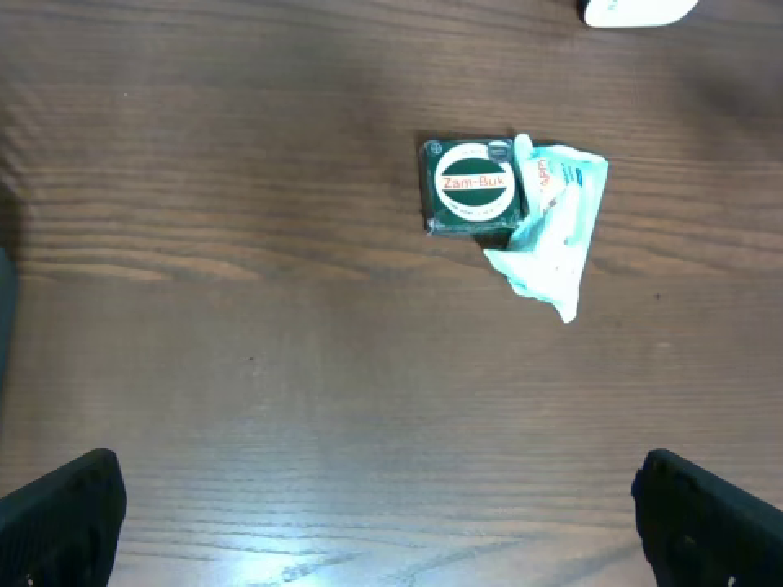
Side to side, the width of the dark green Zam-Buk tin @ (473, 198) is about 0.064 m.
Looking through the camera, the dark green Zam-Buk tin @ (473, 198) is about 0.361 m away.
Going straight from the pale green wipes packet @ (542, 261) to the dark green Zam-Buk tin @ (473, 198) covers 0.063 m.
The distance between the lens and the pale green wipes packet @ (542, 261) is 0.346 m.
